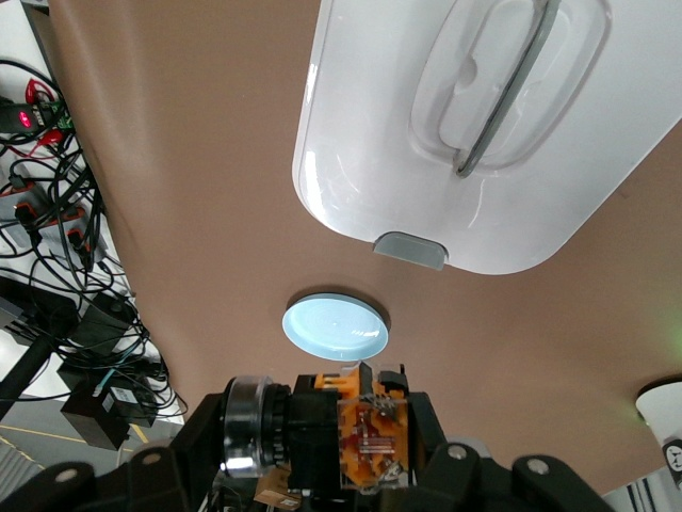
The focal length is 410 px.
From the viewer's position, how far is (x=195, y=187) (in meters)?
0.552

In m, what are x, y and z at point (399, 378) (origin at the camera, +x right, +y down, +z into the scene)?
(0.020, 0.044, 0.152)

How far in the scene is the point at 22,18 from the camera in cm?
43.9

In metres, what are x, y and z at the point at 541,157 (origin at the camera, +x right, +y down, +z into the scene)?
(0.139, -0.070, 0.287)

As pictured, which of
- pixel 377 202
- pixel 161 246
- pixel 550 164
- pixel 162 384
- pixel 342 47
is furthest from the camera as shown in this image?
pixel 162 384

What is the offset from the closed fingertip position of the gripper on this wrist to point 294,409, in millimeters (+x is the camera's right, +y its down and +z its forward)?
(-6, -7, -21)

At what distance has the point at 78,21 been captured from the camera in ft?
1.374

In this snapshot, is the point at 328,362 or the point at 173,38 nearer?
the point at 173,38

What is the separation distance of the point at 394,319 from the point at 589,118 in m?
0.467

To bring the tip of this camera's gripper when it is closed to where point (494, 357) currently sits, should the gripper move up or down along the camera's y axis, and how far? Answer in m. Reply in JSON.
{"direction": "down", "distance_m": 0.115}

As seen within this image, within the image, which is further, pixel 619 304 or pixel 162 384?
pixel 162 384

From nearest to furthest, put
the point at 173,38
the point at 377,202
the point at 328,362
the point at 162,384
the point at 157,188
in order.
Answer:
1. the point at 377,202
2. the point at 173,38
3. the point at 157,188
4. the point at 328,362
5. the point at 162,384

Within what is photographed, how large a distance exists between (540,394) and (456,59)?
0.714 m

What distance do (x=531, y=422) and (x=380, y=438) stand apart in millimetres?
859

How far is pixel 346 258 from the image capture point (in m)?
0.604

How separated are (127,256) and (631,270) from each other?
0.752 metres

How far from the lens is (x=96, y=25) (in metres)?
0.419

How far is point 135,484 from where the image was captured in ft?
0.323

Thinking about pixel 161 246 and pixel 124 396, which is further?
pixel 124 396

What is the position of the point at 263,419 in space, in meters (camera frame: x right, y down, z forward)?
(-0.027, 0.055, 0.140)

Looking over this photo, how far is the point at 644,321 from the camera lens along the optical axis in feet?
1.980

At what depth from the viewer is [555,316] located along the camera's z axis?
0.620 m

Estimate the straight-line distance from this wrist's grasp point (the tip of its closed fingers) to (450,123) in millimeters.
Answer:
209

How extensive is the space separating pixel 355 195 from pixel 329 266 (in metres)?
0.295

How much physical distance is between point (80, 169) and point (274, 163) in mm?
296

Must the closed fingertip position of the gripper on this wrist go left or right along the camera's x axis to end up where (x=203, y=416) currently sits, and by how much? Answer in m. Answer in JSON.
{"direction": "left", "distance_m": 0.035}

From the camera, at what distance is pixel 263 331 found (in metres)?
0.771
